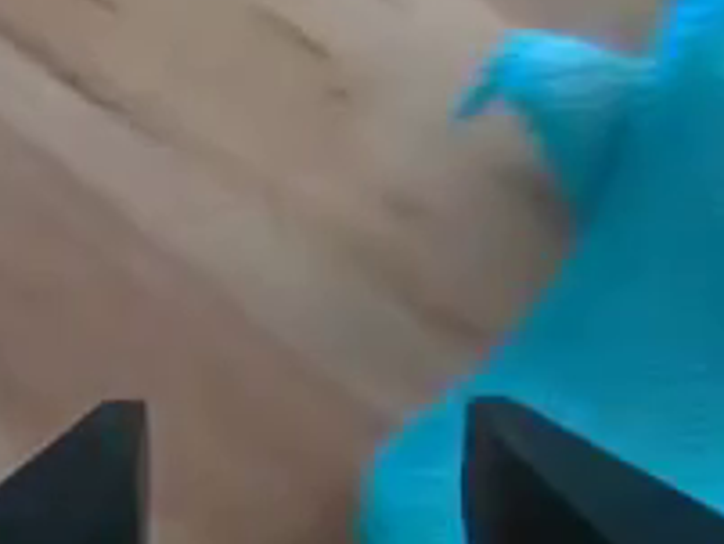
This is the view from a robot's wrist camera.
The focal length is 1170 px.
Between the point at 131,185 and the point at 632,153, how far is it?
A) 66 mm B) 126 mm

A

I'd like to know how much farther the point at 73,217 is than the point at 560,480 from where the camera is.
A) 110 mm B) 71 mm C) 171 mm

B

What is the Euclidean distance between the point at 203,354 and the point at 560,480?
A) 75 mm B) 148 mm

A

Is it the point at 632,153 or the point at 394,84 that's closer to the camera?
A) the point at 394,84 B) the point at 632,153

B

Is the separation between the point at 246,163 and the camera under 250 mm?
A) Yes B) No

A

